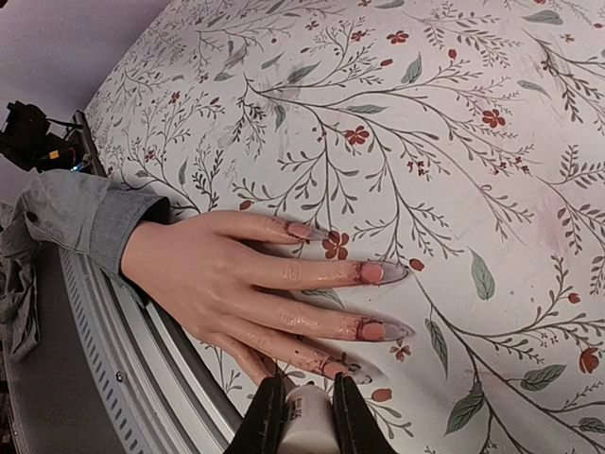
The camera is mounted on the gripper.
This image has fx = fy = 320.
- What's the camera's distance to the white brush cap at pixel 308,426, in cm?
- The camera is 6.6 cm from the white brush cap at pixel 308,426.
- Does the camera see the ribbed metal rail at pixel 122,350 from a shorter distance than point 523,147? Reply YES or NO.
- NO
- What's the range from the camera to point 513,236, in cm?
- The camera is 14.0 cm from point 513,236.
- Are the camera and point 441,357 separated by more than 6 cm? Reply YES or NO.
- YES
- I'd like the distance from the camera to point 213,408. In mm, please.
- 187 mm.
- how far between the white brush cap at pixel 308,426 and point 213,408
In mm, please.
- I get 156 mm.
